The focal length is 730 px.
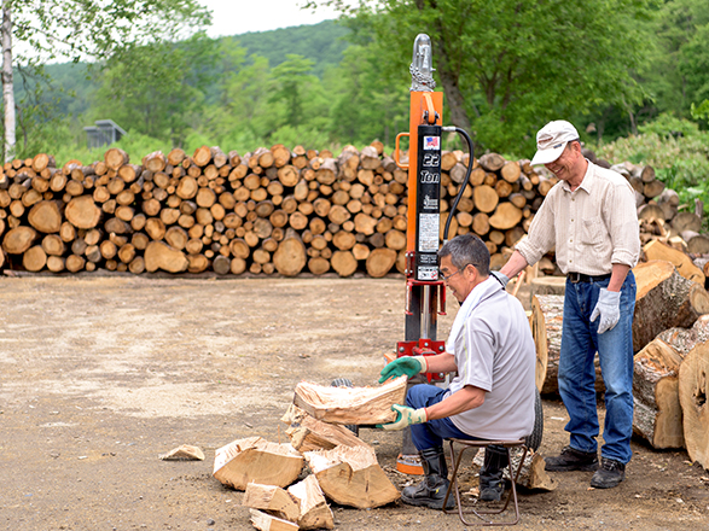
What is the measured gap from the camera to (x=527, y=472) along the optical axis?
3.53 metres

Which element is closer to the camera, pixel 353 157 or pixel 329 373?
pixel 329 373

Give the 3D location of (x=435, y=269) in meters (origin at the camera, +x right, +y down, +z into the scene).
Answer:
(0.43, 0.02, 3.90)

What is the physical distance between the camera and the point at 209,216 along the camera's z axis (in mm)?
11511

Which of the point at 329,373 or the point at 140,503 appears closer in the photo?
the point at 140,503

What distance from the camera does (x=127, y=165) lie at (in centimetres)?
1138

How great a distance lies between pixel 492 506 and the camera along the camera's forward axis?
3409 millimetres

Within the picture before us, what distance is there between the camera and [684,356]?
4353 mm

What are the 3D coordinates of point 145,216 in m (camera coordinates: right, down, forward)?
(-3.33, -0.78, 11.59)

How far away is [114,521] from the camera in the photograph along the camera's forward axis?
10.2ft

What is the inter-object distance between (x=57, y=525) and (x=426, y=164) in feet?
8.01

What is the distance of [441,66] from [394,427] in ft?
58.3

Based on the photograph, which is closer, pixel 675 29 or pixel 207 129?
pixel 675 29

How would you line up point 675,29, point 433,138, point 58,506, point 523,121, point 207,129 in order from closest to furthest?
point 58,506 → point 433,138 → point 523,121 → point 675,29 → point 207,129

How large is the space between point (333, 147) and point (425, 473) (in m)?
21.3

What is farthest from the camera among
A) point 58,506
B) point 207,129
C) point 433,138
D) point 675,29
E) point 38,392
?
point 207,129

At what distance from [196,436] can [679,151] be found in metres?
17.2

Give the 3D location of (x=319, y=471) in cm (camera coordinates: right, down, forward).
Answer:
(-16, 94, 332)

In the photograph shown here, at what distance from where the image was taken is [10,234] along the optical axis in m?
11.5

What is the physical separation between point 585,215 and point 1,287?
29.8ft

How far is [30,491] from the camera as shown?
11.2 ft

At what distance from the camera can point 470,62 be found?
19.7 m

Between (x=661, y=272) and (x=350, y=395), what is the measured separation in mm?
2713
